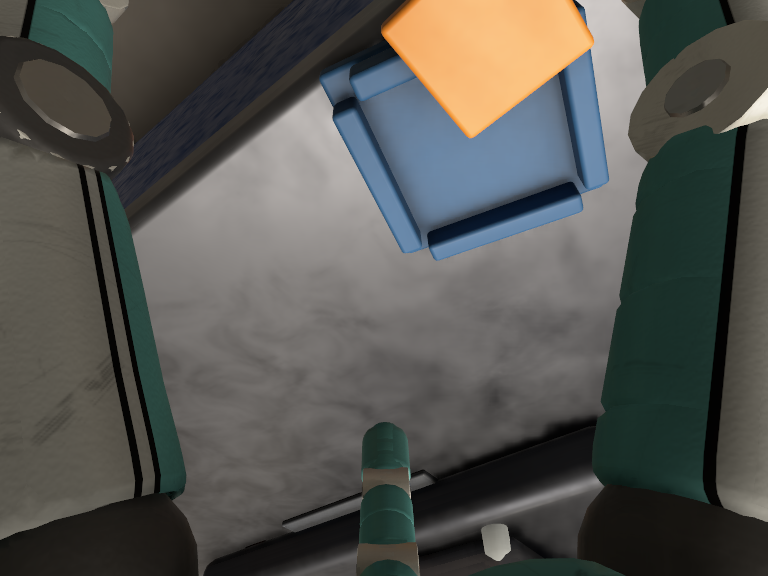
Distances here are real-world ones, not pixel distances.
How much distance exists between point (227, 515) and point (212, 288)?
39.6cm

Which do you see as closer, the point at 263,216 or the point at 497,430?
the point at 263,216

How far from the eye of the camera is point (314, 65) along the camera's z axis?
0.908 feet

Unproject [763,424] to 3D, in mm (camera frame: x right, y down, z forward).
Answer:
(30, 11, 40)

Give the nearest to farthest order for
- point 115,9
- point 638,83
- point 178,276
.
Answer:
point 115,9 < point 638,83 < point 178,276

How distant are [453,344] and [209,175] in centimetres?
23.3

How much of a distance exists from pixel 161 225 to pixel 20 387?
0.320m

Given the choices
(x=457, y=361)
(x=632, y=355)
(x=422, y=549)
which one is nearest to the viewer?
(x=632, y=355)

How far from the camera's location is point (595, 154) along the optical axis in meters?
0.274

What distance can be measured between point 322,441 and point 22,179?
50.5 cm

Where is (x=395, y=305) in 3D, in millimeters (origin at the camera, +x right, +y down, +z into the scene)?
(9, 14, 391)

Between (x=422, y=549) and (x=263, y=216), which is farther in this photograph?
(x=422, y=549)

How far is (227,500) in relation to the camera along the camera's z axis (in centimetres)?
60.9

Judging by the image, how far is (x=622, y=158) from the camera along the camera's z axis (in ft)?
1.016

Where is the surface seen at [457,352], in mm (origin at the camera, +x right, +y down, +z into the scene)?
(63, 55, 432)

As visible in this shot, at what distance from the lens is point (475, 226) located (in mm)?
311

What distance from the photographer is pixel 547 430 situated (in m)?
0.520

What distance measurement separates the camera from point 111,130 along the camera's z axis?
0.062 m

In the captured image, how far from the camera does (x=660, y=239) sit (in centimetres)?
5.2

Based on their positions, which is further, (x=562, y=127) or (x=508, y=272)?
(x=508, y=272)

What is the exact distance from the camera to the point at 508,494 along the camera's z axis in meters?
0.512

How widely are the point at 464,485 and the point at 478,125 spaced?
41.9cm

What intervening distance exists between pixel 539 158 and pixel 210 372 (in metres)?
0.321
